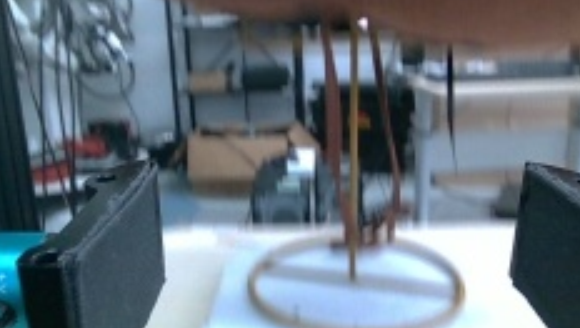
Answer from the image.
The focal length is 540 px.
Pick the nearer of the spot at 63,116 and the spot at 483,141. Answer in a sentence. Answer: Of the two, the spot at 63,116 and the spot at 483,141, the one nearest the camera is the spot at 483,141.
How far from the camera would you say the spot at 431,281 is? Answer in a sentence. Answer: The spot at 431,281 appears at a camera distance of 0.40 metres.
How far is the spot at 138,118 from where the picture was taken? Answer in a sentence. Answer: From the viewpoint of this photo, the spot at 138,118 is 3.33 metres away.
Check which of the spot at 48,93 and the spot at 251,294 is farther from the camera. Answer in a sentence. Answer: Between the spot at 48,93 and the spot at 251,294, the more distant from the lens is the spot at 48,93.
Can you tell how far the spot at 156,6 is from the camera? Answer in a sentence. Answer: The range from the camera to the spot at 156,6 is 3.22 metres.
